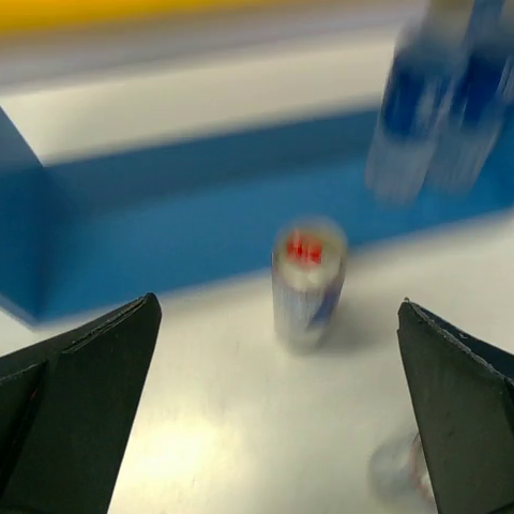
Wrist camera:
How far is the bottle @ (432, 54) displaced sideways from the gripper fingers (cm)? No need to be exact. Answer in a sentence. In the left-right direction, the bottle @ (432, 54) is displaced from the claw by 11 centimetres right.
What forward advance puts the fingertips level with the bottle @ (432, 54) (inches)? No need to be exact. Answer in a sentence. Only counting the approach direction, the bottle @ (432, 54) is forward of the fingertip plane by 10 inches.
